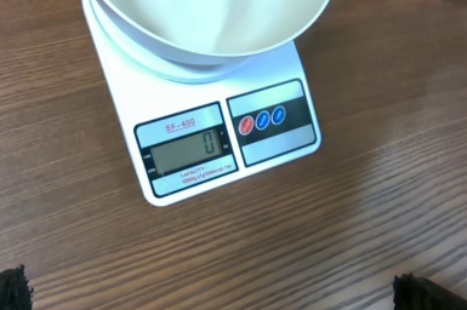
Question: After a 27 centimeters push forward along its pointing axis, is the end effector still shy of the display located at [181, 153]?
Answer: no

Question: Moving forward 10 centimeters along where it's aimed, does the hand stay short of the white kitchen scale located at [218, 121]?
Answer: yes

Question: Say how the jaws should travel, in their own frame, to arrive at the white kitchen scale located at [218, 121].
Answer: left by 0.2 centimeters / down by 3.6 centimeters / forward by 20.7 centimeters

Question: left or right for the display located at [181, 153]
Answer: left

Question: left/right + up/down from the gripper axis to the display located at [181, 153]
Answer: left by 2.9 centimeters / down by 5.4 centimeters

